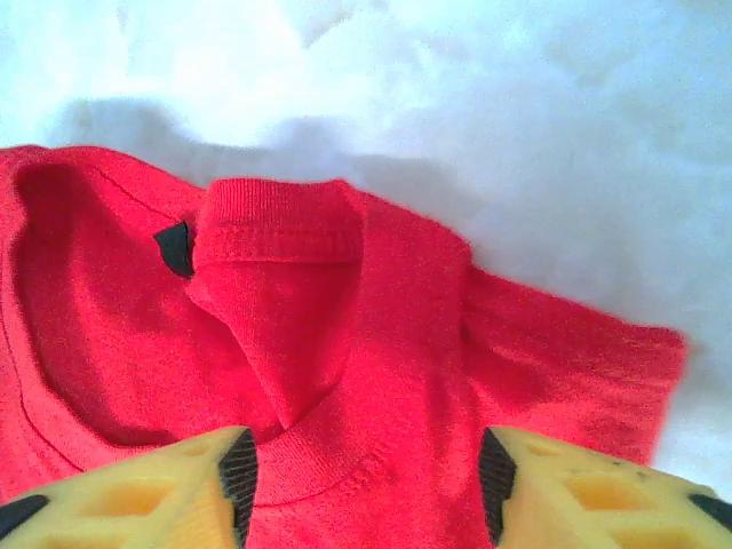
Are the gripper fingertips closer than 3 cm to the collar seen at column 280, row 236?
nope
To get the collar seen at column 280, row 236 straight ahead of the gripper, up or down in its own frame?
up
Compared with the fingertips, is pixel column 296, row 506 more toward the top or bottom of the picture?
bottom
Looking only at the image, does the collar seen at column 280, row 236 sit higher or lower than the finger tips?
higher
